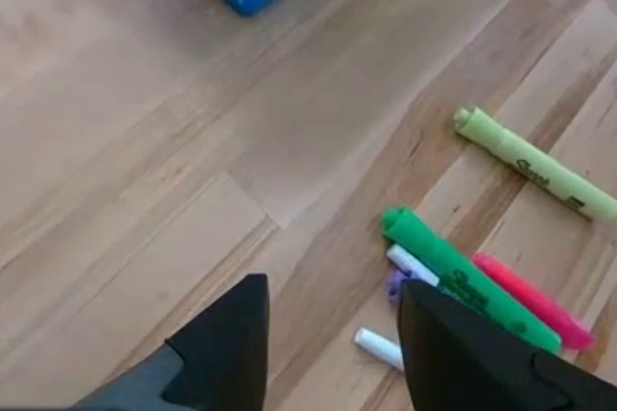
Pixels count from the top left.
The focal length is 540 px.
- Viewing this photo on a small screen that starts at the top and scrolls down, which of the pale yellow-green marker near x=577, y=192 or the pink marker near x=551, y=313 comes into view first? Return JSON.
- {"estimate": "the pale yellow-green marker"}
- In a list sorted by decreasing x-coordinate, would an object exactly at the image centre come before or after the pale yellow-green marker near x=577, y=192? Return JSON.
- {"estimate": "after"}
- Would you be wrong to say the pale yellow-green marker near x=577, y=192 is in neither the centre nor the left of the picture? Return JSON.
- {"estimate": "no"}
